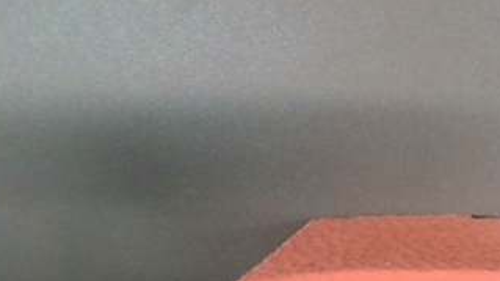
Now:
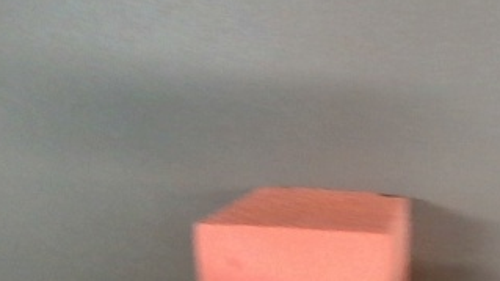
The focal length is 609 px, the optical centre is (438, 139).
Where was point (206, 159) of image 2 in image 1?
[237, 192]
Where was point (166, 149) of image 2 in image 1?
[188, 181]
